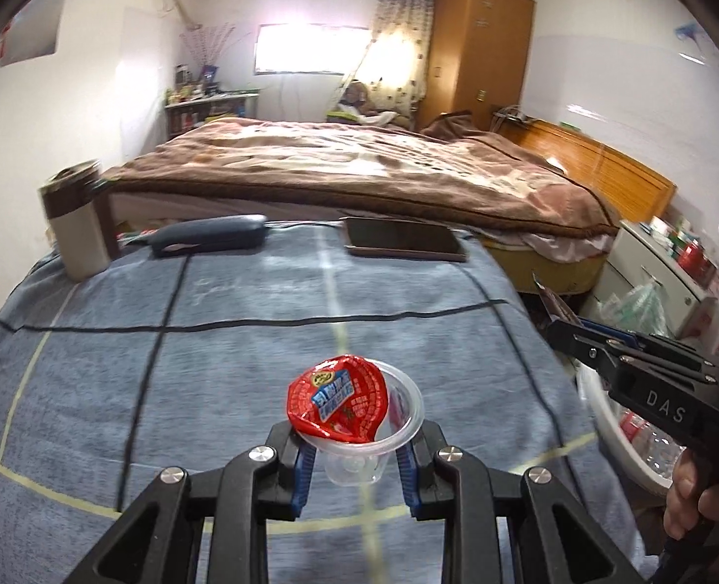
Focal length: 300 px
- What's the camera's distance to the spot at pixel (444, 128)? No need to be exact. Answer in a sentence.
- The depth of the spot at pixel (444, 128) is 1.8 meters.
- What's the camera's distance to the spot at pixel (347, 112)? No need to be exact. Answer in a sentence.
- The depth of the spot at pixel (347, 112) is 2.2 meters.
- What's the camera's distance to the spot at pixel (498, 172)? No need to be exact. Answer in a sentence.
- The depth of the spot at pixel (498, 172) is 1.2 meters.
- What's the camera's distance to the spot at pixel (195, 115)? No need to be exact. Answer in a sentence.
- The depth of the spot at pixel (195, 115) is 1.9 meters.
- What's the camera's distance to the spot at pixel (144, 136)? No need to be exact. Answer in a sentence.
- The depth of the spot at pixel (144, 136) is 1.5 meters.
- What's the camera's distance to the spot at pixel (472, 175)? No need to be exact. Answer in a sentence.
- The depth of the spot at pixel (472, 175) is 1.2 meters.
